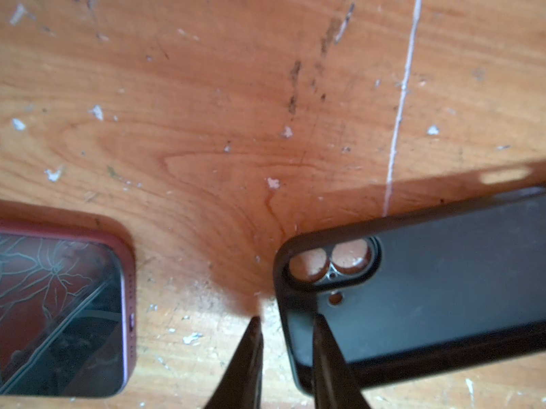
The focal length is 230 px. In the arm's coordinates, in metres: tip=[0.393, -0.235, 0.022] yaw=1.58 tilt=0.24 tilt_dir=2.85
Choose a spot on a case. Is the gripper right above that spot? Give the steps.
Case: pixel (464, 283)
Where the gripper would land: (280, 321)
Error right in the picture ≈ 0.081 m
Error up in the picture ≈ 0.013 m
Picture right, in the arm's axes = (cos(yaw), sin(yaw)) = (cos(1.58), sin(1.58)) = (-0.009, 1.000)
Picture up, in the arm's axes = (-sin(yaw), cos(yaw)) = (-1.000, -0.009)
Move = error right × picture right + error up × picture up = 0.081 × (-0.009, 1.000) + 0.013 × (-1.000, -0.009) = (-0.014, 0.081) m
New position = tip + move = (0.393, -0.235) + (-0.014, 0.081) = (0.379, -0.154) m
Length of the move = √((-0.014)² + 0.081²) = 0.082 m
Lined up (within 0.02 m)? 0.082 ≥ 0.02, so no
